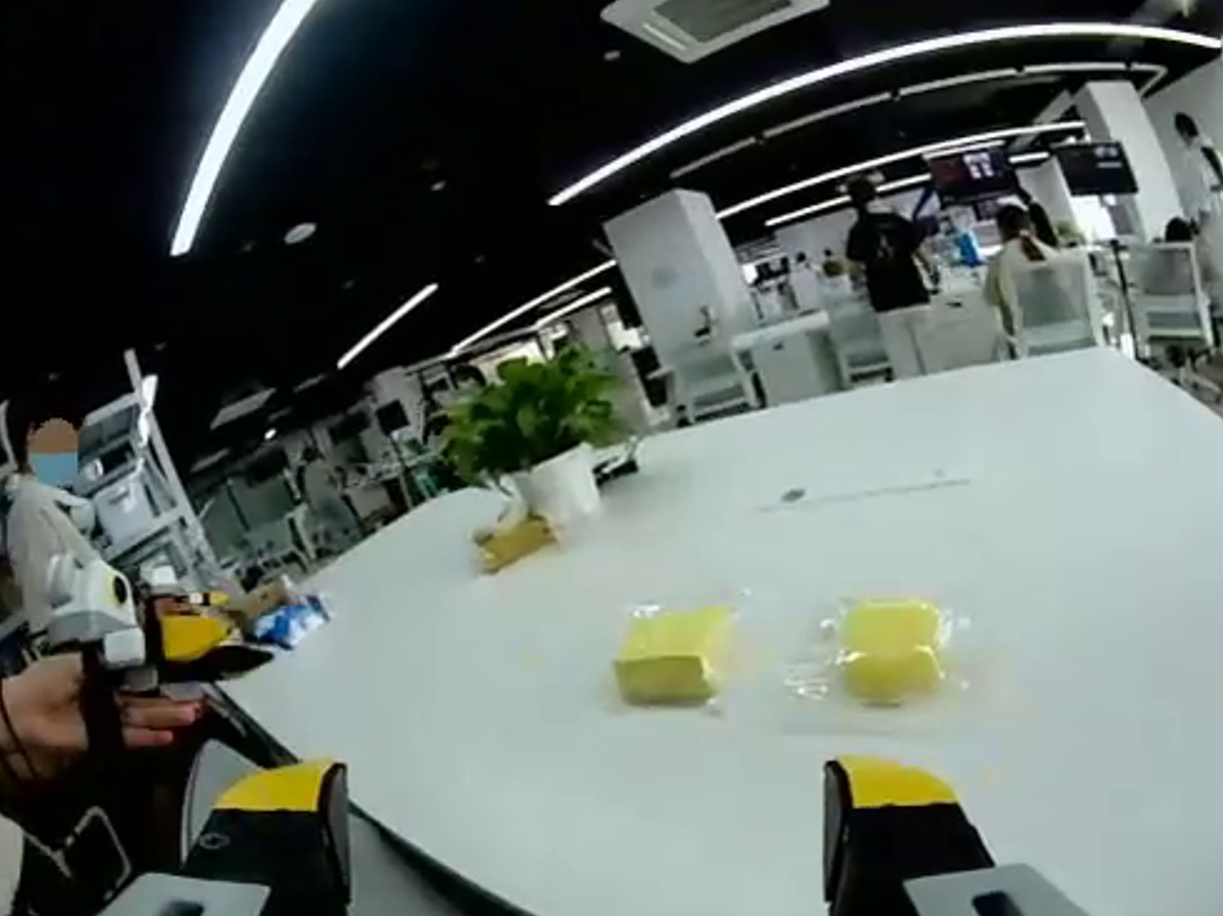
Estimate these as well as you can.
Q1. The large yellow silicone block near [671, 656] is fixed. To meet it, should the potted plant go farther from the camera or closer to the camera? Reply with one of those two words.
A1. closer

Q2. Can you tell me if the large yellow silicone block near [671, 656] is too wide for a gripper that opens to 20 centimetres? Answer yes or no.
A2. no

Q3. Does the large yellow silicone block near [671, 656] need to move down or up in the image so that it reaches the potted plant?
A3. up

